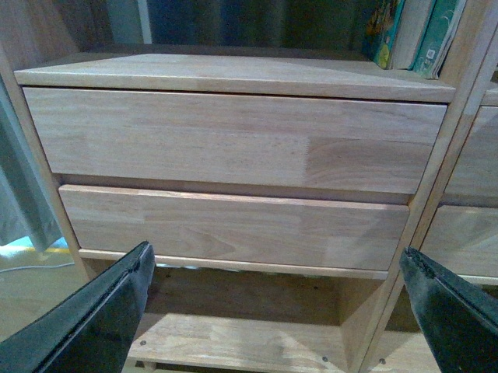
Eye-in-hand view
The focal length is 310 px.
Longest visible extent of the drawer fronts? (Unit: inches)
~21.7 inches.
